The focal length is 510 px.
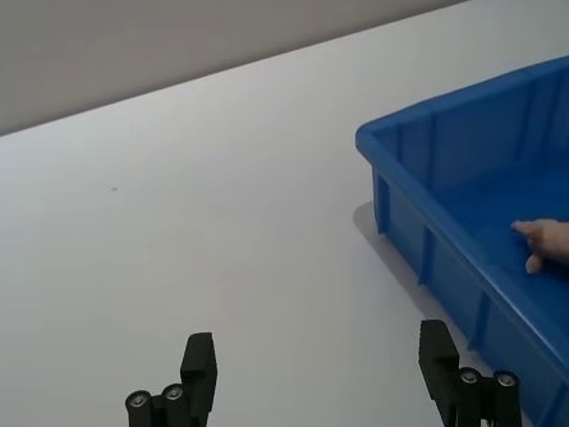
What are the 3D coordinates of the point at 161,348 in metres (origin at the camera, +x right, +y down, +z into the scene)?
(-0.065, 0.071, 0.274)

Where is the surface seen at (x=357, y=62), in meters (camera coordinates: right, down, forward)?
(0.071, -0.148, 0.481)

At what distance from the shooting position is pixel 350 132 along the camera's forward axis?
0.401 meters

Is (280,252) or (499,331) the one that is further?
(280,252)

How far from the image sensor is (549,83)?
1.009 feet

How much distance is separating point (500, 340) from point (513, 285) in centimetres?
4.1

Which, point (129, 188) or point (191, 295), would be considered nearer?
point (191, 295)

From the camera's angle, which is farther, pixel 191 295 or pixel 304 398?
pixel 191 295

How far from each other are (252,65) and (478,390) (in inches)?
15.94

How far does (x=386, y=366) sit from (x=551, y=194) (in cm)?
16.1

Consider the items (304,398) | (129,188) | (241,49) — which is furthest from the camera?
(241,49)

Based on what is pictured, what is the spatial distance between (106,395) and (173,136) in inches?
8.80

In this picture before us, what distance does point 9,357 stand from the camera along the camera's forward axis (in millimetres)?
278

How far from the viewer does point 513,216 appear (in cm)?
31.1

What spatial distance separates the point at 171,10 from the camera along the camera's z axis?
44.4 cm

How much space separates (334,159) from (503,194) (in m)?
0.121

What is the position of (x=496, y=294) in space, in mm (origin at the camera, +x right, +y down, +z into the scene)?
(83, 32, 198)

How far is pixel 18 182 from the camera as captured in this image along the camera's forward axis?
391 millimetres

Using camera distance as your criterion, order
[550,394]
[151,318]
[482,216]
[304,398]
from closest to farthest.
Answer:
[550,394]
[304,398]
[151,318]
[482,216]

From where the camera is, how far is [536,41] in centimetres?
48.2

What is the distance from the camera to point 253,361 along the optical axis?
27.0cm

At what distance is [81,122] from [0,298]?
0.195m

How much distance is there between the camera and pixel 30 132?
445mm
